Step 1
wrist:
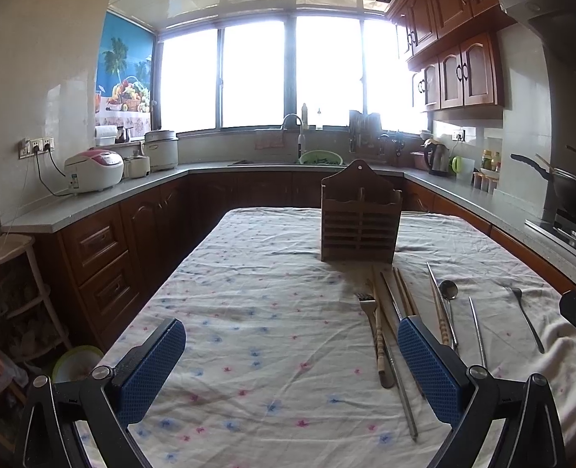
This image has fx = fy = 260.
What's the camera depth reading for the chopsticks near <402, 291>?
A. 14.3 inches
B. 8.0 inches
A
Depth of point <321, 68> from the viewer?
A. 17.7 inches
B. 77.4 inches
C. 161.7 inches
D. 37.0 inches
B
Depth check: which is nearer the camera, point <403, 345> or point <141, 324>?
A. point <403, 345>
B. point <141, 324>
A
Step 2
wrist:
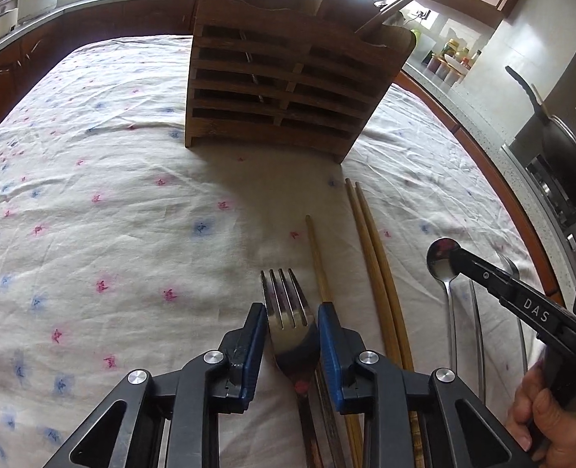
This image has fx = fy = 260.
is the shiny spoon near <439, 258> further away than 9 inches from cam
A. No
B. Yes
A
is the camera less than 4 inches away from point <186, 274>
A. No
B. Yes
A
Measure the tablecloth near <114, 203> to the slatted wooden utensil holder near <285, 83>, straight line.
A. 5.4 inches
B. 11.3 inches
A
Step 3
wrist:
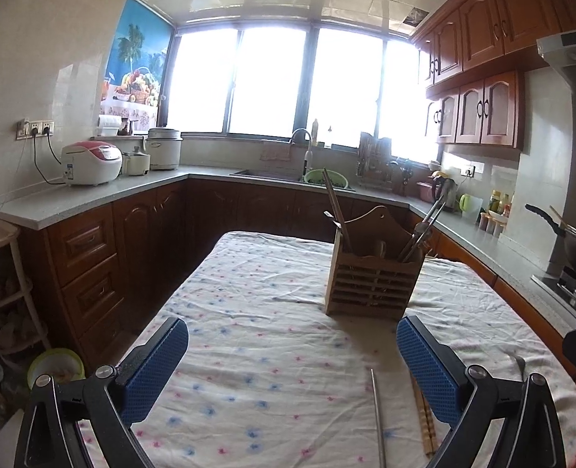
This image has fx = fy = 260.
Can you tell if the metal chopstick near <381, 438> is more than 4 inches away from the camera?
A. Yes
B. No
A
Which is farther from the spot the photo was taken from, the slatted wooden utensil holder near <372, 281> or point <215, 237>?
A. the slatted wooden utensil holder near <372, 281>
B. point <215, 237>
B
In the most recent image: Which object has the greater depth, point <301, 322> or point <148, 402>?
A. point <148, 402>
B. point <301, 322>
B
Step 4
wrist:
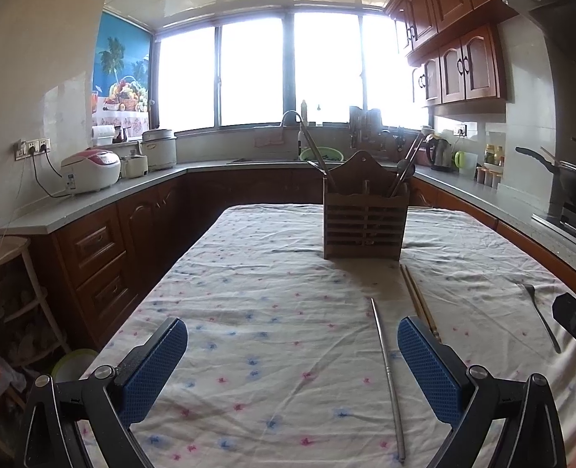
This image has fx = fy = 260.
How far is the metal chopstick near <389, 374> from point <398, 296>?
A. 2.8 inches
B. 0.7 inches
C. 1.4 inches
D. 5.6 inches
D
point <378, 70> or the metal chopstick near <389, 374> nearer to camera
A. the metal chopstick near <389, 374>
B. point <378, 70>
A
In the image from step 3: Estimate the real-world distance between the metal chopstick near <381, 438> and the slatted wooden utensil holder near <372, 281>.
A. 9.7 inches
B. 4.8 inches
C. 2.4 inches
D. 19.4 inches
A
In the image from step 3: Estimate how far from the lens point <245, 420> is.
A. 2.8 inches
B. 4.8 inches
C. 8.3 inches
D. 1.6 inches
C
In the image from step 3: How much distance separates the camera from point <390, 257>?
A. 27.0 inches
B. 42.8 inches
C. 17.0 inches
C
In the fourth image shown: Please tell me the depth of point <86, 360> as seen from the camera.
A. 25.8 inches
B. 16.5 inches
A
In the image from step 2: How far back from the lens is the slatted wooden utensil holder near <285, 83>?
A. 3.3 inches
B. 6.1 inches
B
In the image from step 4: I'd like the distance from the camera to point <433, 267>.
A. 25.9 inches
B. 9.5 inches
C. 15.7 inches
C
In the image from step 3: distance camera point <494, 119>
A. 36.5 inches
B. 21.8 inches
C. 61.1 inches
A
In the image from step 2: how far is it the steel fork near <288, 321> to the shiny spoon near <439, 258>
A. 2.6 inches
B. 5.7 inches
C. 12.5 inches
B
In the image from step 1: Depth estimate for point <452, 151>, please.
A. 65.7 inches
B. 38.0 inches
A
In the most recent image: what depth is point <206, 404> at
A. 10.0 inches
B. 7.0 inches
B
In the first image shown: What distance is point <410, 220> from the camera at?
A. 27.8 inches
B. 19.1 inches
A
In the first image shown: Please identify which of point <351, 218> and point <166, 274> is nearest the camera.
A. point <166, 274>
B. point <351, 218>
B
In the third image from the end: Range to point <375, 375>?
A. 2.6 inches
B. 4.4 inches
A
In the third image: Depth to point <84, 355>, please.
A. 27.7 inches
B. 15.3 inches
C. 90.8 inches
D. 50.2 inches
A
